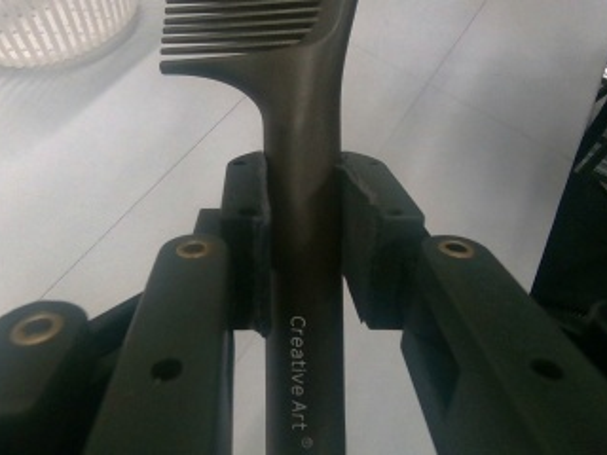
How far is the white tabletop located at 16,190 to the dark comb located at 304,124 in cm?
Answer:
18.9 cm
How far is the white slatted basket located at 31,29 to pixel 147,181 in cm?
Answer:
10.7 cm
How far is pixel 331,427 to pixel 376,389 in cm?
Answer:
10.6 cm
How far is pixel 54,217 to pixel 177,376 in cm?
Answer:
18.9 cm
How far is pixel 179,311 to pixel 150,146 in cm?
Answer:
19.5 cm
Of the dark comb located at 304,124 and the white slatted basket located at 31,29, which sits deeper in the scene?
Answer:
the white slatted basket
Less than 27 cm from the camera: is that where the white tabletop located at 16,190 is?
Answer:
yes
